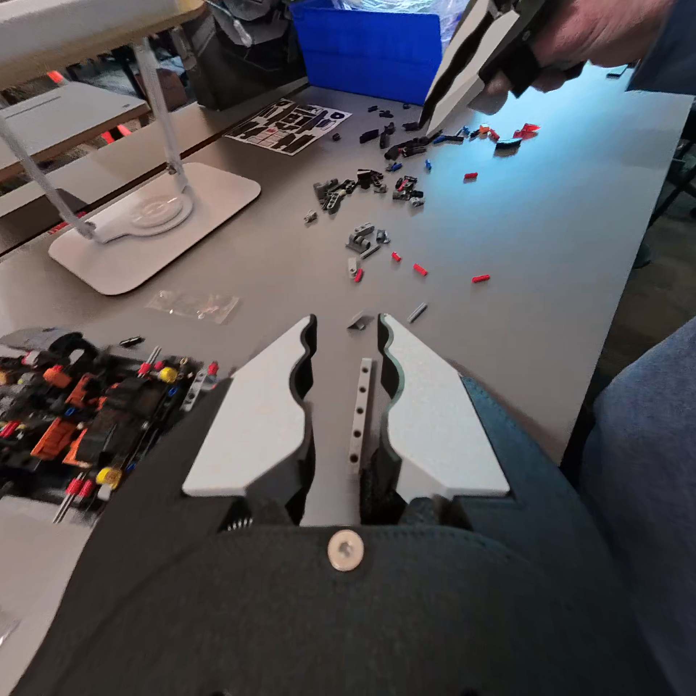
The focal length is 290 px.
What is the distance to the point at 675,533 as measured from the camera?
0.442 ft

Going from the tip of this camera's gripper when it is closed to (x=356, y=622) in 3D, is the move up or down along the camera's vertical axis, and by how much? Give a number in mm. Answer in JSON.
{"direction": "down", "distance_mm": 55}

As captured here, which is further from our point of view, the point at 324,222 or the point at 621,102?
the point at 621,102

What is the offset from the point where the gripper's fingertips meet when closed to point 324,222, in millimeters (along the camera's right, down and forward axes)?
(-27, -128, 183)

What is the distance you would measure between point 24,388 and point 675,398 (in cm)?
37.3

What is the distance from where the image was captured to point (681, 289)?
139.9cm

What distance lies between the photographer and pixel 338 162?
0.403 metres

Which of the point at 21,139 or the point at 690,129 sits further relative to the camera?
the point at 690,129

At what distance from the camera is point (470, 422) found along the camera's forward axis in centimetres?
7.8

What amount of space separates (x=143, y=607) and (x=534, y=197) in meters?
0.421

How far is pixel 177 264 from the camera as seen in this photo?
31.6cm

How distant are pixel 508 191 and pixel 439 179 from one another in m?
0.080

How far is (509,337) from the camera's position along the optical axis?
233 millimetres

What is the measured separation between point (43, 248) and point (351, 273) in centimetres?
38.4

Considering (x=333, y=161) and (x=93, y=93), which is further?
(x=93, y=93)

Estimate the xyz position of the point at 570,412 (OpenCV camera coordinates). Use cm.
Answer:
(15.1, 4.4, 19.8)

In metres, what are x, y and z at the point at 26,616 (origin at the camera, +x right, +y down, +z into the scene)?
(-0.181, 0.151, 0.164)

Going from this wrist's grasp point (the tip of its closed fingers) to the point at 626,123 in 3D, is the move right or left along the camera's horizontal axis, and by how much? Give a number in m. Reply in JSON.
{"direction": "right", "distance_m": 0.369}

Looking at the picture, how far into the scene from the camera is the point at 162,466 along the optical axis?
67 mm

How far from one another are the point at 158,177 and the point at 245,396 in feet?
1.627

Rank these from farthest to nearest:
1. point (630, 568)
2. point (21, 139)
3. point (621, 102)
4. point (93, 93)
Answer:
point (93, 93) → point (21, 139) → point (621, 102) → point (630, 568)

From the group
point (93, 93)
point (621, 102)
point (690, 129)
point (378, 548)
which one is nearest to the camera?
point (378, 548)

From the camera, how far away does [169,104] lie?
3213 mm

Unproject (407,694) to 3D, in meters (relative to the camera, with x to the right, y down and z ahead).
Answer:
(0.007, 0.043, 0.036)

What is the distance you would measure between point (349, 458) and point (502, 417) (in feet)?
0.427

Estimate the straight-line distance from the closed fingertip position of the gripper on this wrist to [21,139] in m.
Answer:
1.963

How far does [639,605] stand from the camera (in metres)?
0.143
